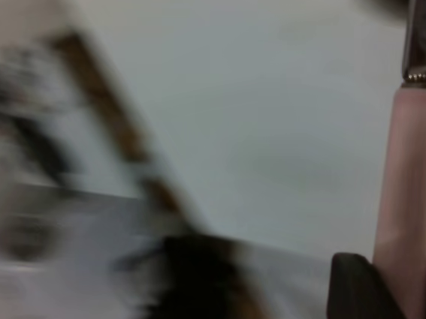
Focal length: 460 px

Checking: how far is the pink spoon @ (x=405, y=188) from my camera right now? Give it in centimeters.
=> 11.7
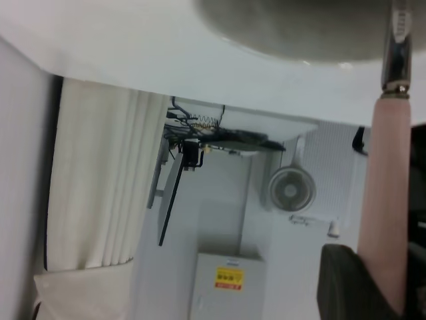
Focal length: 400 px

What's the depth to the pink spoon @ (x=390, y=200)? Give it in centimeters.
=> 11.6
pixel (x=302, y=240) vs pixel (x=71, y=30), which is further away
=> pixel (x=302, y=240)
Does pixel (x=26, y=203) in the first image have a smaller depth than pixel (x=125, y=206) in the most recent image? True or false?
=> False
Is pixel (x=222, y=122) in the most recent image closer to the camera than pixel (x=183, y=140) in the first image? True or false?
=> False
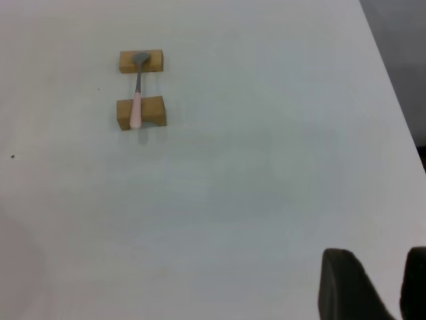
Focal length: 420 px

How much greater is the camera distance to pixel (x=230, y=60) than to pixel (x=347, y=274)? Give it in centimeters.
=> 50.6
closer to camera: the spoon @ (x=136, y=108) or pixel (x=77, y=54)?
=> spoon @ (x=136, y=108)
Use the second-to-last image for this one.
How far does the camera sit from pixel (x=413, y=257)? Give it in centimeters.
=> 11.3
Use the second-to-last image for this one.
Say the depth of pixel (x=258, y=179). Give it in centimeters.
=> 219.1
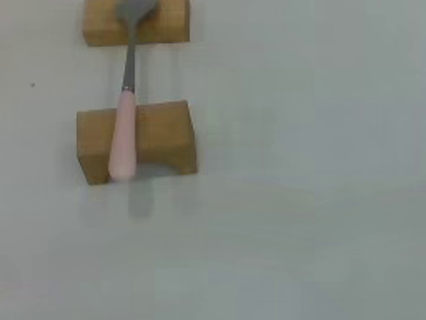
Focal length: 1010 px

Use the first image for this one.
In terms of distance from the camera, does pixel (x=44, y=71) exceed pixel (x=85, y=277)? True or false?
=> False
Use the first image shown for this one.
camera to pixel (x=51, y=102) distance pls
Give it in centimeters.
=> 125.1
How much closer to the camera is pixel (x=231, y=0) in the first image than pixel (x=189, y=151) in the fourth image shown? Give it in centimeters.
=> 8.3
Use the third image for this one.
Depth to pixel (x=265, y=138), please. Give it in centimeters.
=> 54.6
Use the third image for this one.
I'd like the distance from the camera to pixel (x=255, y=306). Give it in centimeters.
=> 44.3
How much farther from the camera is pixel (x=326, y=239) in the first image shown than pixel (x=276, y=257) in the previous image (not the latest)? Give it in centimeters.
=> 9.6
